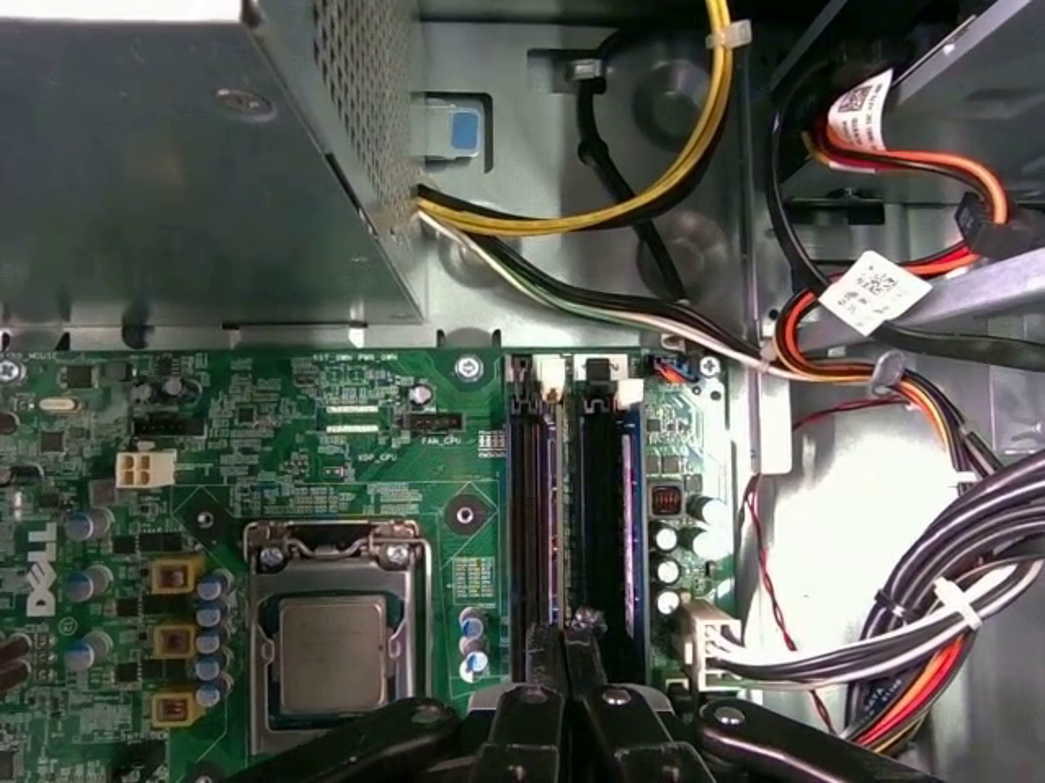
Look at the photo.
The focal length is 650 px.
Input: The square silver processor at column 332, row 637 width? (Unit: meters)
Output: 0.030 meters
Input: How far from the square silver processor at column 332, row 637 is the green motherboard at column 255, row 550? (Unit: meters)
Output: 0.033 meters
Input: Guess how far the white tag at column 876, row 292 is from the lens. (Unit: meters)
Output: 0.124 meters
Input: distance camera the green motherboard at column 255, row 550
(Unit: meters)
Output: 0.185 meters
